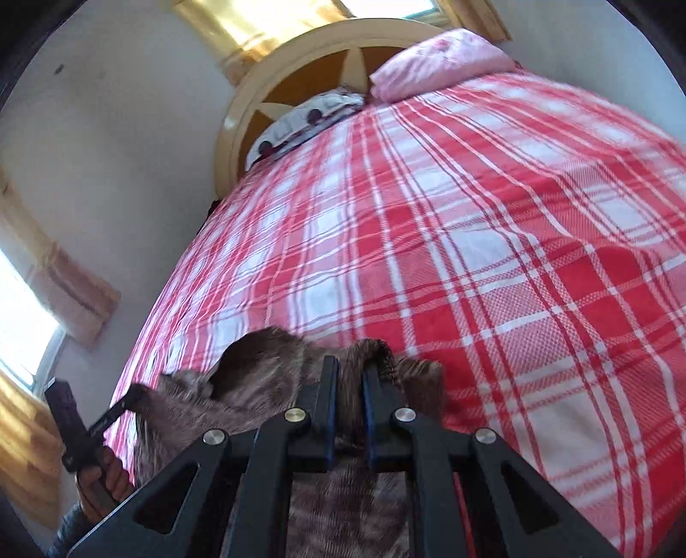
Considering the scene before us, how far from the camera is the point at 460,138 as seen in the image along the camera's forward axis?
0.350 meters

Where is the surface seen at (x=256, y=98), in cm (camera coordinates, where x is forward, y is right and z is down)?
(112.6, -51.0, -111.8)

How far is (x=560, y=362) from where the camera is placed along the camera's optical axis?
0.116 meters

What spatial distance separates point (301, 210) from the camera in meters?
0.479

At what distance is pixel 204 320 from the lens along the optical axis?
0.396m

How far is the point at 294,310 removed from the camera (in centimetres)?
28.5

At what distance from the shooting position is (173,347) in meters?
0.420

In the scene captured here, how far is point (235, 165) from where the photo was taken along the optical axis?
1.459 m

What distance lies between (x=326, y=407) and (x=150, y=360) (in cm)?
61.6

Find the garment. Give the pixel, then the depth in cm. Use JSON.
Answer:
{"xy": [257, 386], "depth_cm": 23.0}

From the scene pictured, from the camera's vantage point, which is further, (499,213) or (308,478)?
(499,213)

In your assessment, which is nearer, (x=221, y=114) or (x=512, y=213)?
(x=512, y=213)

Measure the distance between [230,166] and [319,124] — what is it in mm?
810

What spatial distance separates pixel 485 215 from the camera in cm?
21.8

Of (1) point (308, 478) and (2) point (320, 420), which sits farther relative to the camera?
(1) point (308, 478)

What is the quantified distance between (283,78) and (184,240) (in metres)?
1.419

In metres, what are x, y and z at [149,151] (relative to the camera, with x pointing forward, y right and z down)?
(1.330, -1.459, -1.061)

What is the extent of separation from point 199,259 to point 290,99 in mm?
1058

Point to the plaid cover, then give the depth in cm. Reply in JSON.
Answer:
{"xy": [472, 215], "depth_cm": 22.8}
